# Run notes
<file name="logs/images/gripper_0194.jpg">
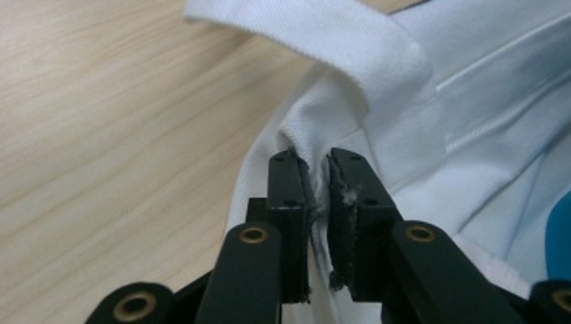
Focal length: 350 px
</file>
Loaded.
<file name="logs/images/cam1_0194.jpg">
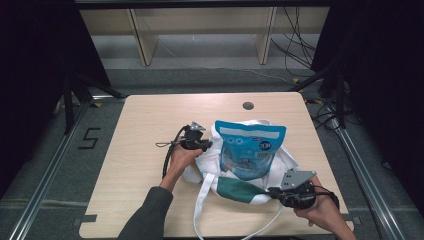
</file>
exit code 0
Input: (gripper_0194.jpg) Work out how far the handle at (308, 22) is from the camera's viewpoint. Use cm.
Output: 9.7
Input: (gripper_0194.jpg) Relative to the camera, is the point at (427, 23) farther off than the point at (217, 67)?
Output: No.
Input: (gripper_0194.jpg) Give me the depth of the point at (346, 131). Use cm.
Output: 12.5
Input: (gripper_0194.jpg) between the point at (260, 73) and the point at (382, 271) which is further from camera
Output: point at (260, 73)
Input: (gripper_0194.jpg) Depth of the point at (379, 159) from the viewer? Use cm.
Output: 14.6
